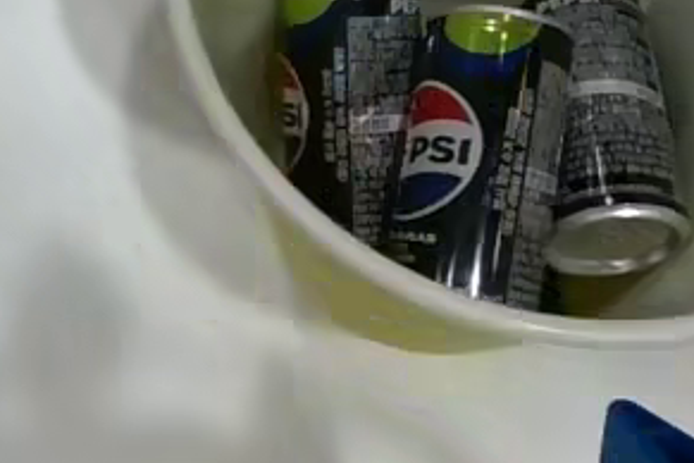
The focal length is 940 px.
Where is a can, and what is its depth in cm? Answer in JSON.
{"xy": [475, 175], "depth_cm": 30.0}
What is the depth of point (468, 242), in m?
0.297
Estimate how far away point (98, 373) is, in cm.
42.4
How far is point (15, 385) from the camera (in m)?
0.423
